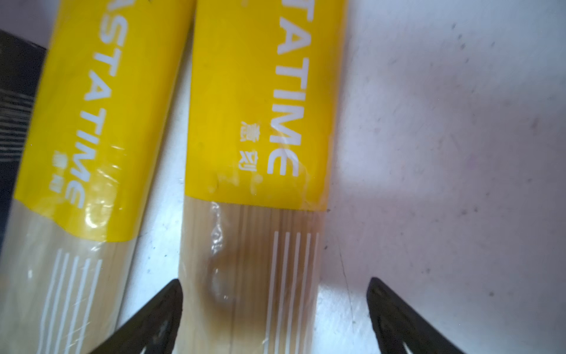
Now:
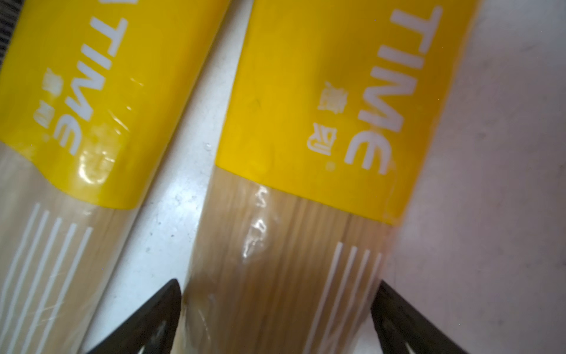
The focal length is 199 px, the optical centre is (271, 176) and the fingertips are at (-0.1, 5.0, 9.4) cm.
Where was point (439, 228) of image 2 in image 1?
[364, 205]
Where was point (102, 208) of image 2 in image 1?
[107, 243]
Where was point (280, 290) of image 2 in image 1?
[241, 276]
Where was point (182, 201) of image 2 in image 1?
[168, 226]
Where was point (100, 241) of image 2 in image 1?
[109, 269]
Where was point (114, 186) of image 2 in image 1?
[114, 225]
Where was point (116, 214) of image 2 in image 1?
[118, 246]
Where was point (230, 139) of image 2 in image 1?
[187, 174]
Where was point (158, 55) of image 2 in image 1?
[130, 126]
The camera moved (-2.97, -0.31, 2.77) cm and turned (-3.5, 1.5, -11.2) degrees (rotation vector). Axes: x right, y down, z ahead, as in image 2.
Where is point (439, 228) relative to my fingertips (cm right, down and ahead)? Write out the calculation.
In image 1: (364, 205)
Lens distortion: small
With the camera's turn undone = (364, 205) rotated by (3.5, -1.5, 11.2) degrees = (351, 209)
Shift in x = 351 - 439 = -88 px
Pixels from centre = 351 - 271 = 80 px
Depth = (focal length × move right - pixels from centre × move ahead) / shift = (199 × (-2.97) - 80 × 2.77) / (-88) = (-591.03 - 221.6) / (-88) = -812.63 / (-88) = 9.2 cm
Right of the camera = (x - centre x) × depth / focal length = (439 - 271) × 9.2 / 199 = 7.8 cm
Down from the camera = (y - centre y) × depth / focal length = (228 - 176) × 9.2 / 199 = 2.4 cm
From the fingertips = (right, down, depth) - fingertips = (7.8, 2.4, 9.2) - (-0.1, 5.0, 9.4) = (7.9, -2.6, -0.2) cm
If I closed now, would that point be between the fingertips? no
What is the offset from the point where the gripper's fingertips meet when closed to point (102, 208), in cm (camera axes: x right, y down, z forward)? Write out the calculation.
In image 1: (107, 243)
Lens distortion: small, but non-square pixels can throw off triangulation
Depth ≈ 8.8 cm
Right of the camera = (x - centre x) × depth / focal length = (102 - 271) × 8.8 / 199 = -7.5 cm
Down from the camera = (y - centre y) × depth / focal length = (208 - 176) × 8.8 / 199 = 1.4 cm
From the fingertips = (right, down, depth) - fingertips = (-7.5, 1.4, 8.8) - (-0.1, 5.0, 9.4) = (-7.4, -3.6, -0.6) cm
If I closed now, would that point be between the fingertips? no
